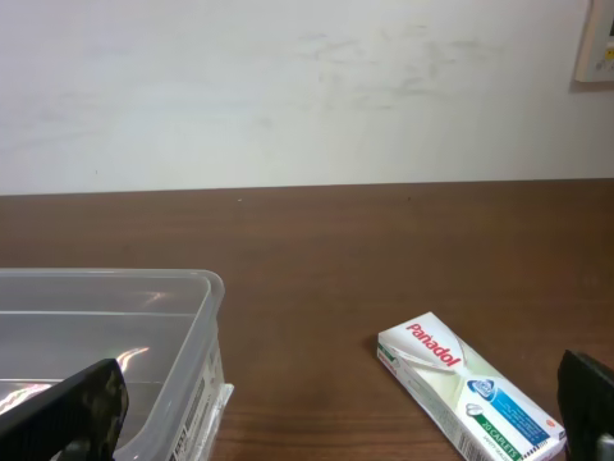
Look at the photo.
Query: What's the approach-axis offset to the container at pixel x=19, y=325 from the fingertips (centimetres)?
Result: 16
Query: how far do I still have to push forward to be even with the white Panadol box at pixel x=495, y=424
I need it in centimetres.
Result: 10
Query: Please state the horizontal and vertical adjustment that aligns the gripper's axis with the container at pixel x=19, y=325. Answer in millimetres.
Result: left 219 / down 113
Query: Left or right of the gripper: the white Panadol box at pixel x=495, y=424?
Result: right
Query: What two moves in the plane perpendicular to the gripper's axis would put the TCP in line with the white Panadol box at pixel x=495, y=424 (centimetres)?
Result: right 10 / down 13
